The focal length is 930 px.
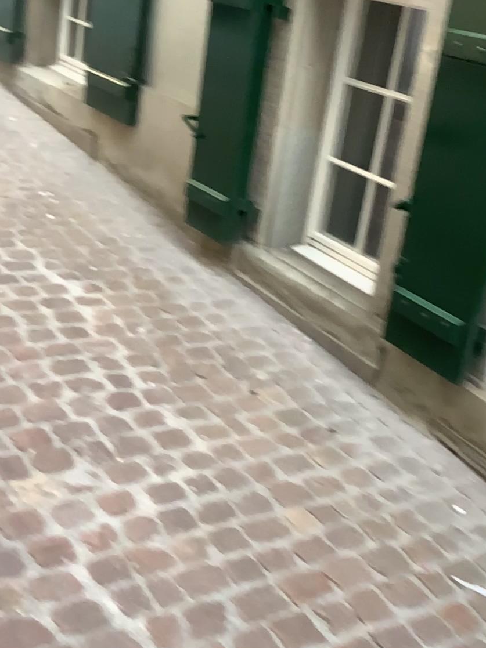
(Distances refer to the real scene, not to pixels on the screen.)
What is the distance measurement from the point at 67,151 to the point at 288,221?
166 cm

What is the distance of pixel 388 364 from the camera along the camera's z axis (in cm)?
287

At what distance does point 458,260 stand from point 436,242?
0.26 ft

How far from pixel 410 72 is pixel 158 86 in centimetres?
131

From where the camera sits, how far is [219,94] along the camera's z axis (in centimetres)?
339

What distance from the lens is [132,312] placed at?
10.2 ft

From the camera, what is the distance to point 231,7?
3.30m

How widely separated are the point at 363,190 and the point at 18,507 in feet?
6.15

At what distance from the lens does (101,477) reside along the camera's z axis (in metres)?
2.23

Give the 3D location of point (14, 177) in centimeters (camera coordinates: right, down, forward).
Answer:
(-101, -65, 419)

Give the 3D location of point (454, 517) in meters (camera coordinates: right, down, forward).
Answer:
(0.53, 0.48, 2.32)

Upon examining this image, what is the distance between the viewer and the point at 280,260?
3.45 meters

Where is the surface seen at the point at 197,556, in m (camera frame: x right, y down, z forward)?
(-0.10, 0.50, 2.03)

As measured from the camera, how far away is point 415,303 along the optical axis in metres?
2.69

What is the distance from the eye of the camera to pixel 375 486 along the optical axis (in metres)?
2.40

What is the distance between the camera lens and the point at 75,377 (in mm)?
2648
